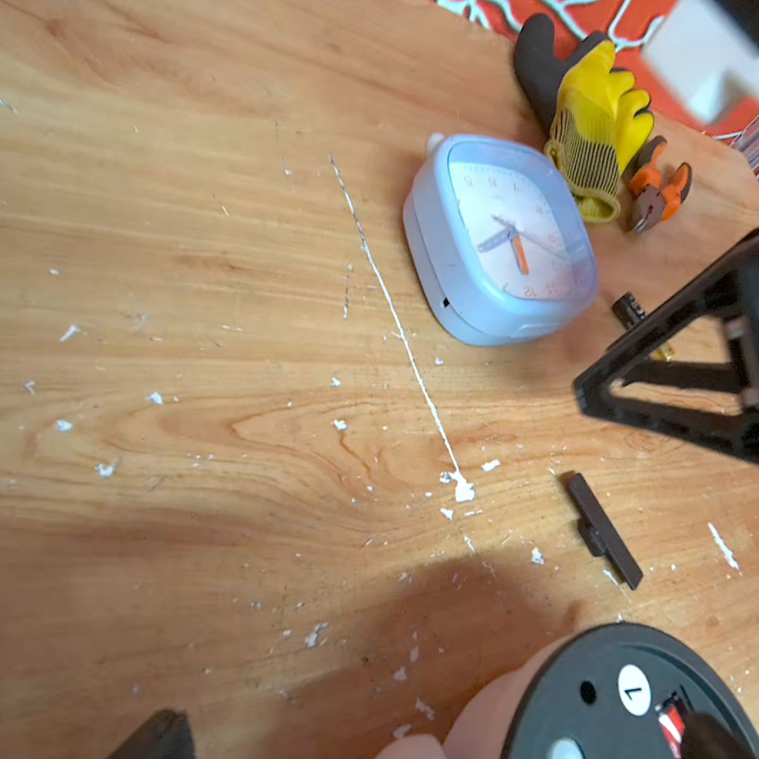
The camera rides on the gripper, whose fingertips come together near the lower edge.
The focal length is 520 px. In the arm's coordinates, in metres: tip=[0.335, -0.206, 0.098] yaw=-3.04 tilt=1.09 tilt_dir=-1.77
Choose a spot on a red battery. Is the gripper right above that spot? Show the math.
Red battery: at (669, 721)
Spot straight below the gripper: (317, 755)
Offset right in the image ≈ 0.096 m
Offset up in the image ≈ 0.009 m
Image right, in the arm's axes = (cos(yaw), sin(yaw)) = (cos(-3.04), sin(-3.04)) = (-0.995, -0.101)
Image up, in the arm's axes = (-sin(yaw), cos(yaw)) = (0.101, -0.995)
Move = offset right × image right + offset up × image up = 0.096 × (-0.995, -0.101) + 0.009 × (0.101, -0.995) = (-0.095, -0.019) m
Goal = tip + move = (0.335, -0.206) + (-0.095, -0.019) = (0.240, -0.225) m
Distance to move = √((-0.095)² + (-0.019)²) = 0.097 m
Lined up (within 0.02 m)? 0.097 ≥ 0.02, so no
